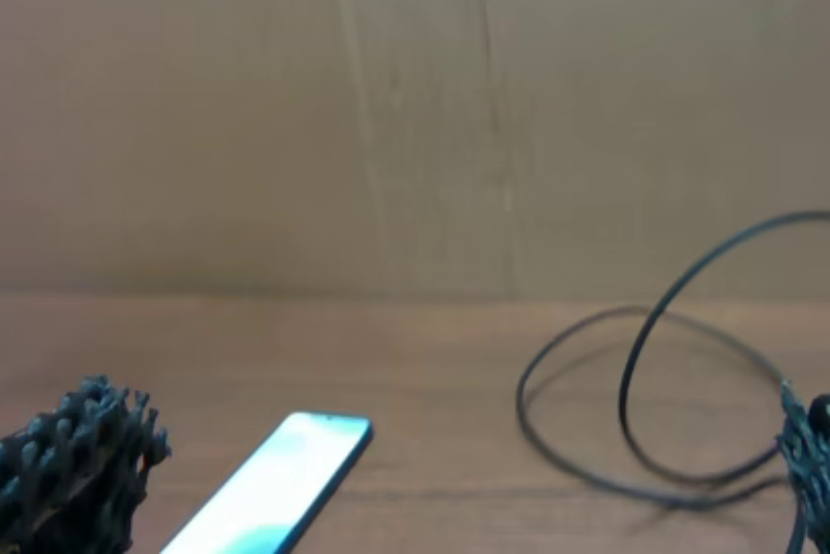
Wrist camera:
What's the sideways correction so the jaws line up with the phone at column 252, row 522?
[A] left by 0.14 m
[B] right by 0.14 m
A
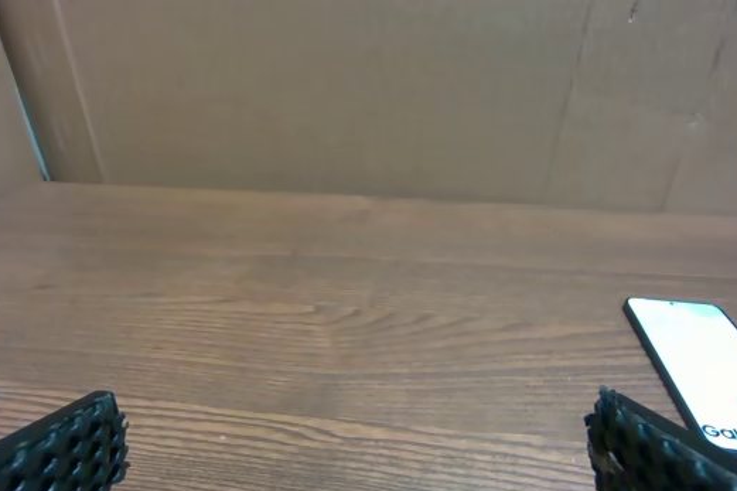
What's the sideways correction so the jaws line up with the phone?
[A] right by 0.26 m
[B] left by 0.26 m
A
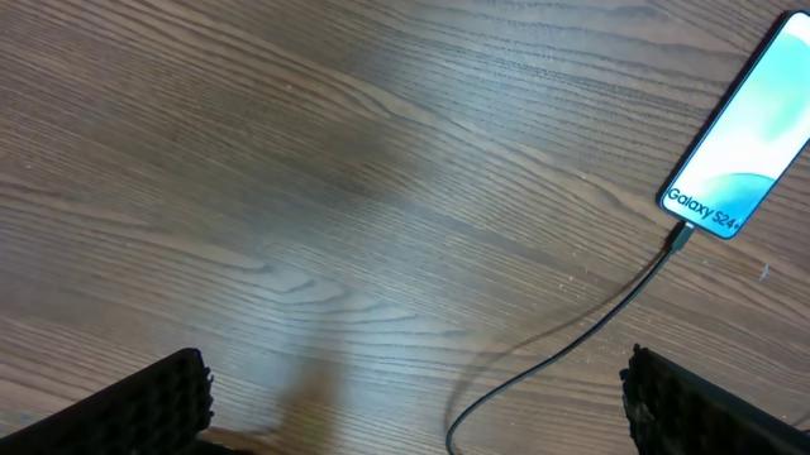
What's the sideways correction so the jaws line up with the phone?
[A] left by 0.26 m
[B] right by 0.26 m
B
